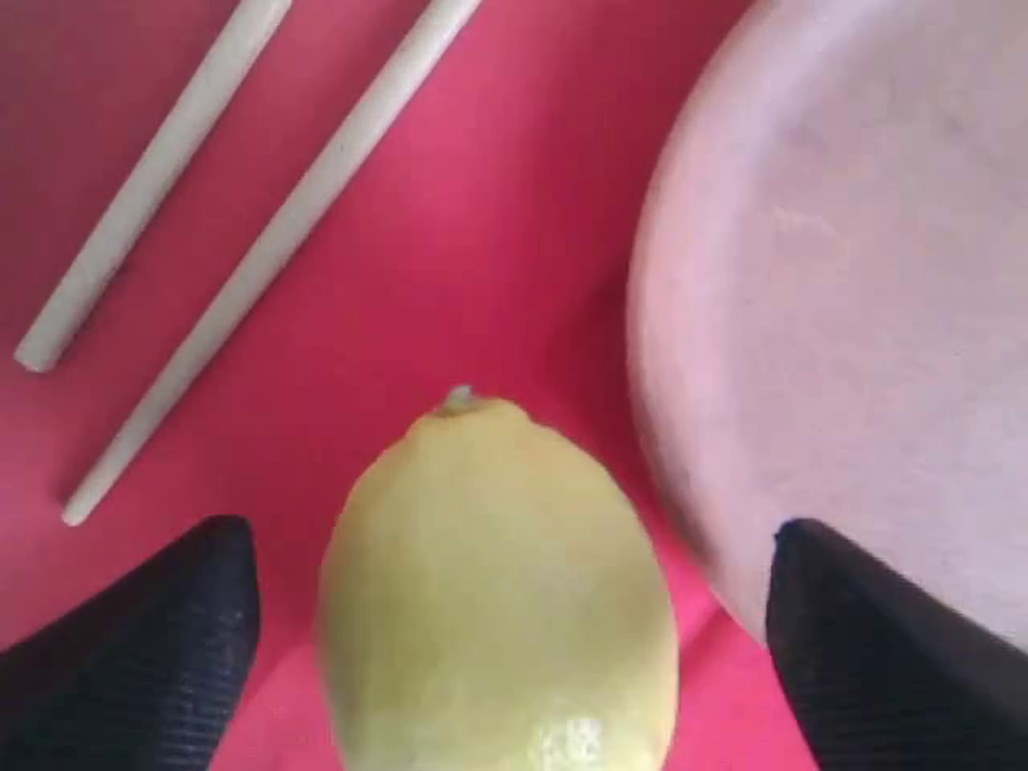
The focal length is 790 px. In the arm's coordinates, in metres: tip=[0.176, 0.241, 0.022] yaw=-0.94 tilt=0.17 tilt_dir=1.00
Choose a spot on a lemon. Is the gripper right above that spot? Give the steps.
Lemon: pixel (498, 595)
Spot straight below the gripper: (520, 577)
Error right in the image ≈ -0.002 m
Error up in the image ≈ 0.005 m (as if seen from straight overhead; perspective puts the point's pixel below the landing spot)
Image right, in the arm's axes = (cos(yaw), sin(yaw)) = (cos(-0.94), sin(-0.94)) = (0.590, -0.808)
Image up, in the arm's axes = (-sin(yaw), cos(yaw)) = (0.808, 0.590)
Move = error right * image right + error up * image up = -0.002 * (0.590, -0.808) + 0.005 * (0.808, 0.590) = (0.003, 0.005) m
Target = tip + move = (0.176, 0.241) + (0.003, 0.005) = (0.179, 0.246) m
Length of the move = sqrt(0.003^2 + 0.005^2) = 0.006 m
Lined up (within 0.02 m)? 0.006 < 0.02, so yes
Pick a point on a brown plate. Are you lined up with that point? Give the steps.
Brown plate: pixel (852, 289)
Spot straight below the gripper: (520, 577)
Error right in the image ≈ 0.056 m
Error up in the image ≈ 0.042 m
Image right, in the arm's axes = (cos(yaw), sin(yaw)) = (cos(-0.94), sin(-0.94)) = (0.590, -0.808)
Image up, in the arm's axes = (-sin(yaw), cos(yaw)) = (0.808, 0.590)
Move = error right * image right + error up * image up = 0.056 * (0.590, -0.808) + 0.042 * (0.808, 0.590) = (0.067, -0.020) m
Target = tip + move = (0.176, 0.241) + (0.067, -0.020) = (0.243, 0.221) m
Length of the move = sqrt(0.067^2 + (-0.020)^2) = 0.070 m
Lined up (within 0.02 m)? 0.070 >= 0.02, so no
